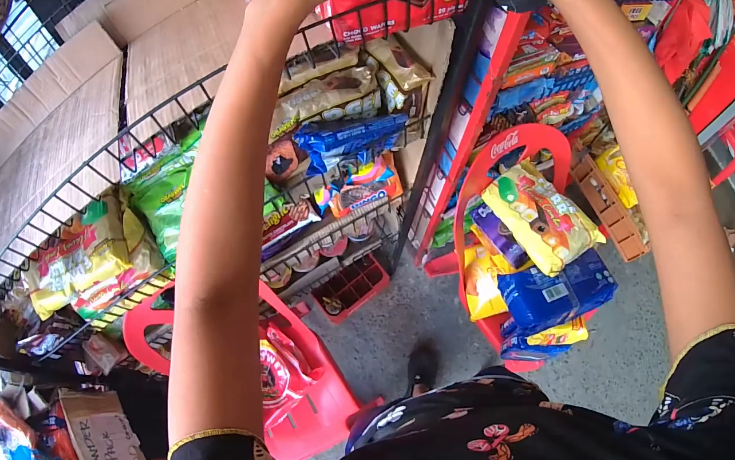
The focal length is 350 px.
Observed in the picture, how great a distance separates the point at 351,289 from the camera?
1.33 meters

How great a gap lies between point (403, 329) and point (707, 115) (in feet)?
5.27

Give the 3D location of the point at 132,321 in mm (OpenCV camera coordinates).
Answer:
(-516, 189, 619)

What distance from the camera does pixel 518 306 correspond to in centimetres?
62.3

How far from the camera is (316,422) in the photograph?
0.85 meters

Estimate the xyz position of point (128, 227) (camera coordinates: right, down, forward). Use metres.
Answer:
(-0.383, -0.008, 0.468)

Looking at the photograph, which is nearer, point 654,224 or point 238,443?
point 238,443

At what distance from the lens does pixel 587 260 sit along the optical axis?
645 mm

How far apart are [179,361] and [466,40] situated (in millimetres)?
467

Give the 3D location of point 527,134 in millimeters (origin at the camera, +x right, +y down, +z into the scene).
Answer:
(349, -216, 698)

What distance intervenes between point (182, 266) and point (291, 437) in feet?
2.72

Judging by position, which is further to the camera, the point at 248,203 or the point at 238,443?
the point at 248,203

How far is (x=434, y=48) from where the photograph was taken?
1.583 feet

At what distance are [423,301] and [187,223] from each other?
48.72 inches

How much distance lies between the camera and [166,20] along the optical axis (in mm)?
431

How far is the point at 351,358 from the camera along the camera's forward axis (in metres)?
1.32

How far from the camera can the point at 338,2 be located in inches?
12.07

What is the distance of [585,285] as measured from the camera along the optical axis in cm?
60.9

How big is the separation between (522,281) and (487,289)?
0.744 feet

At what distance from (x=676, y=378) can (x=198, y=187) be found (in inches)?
13.24
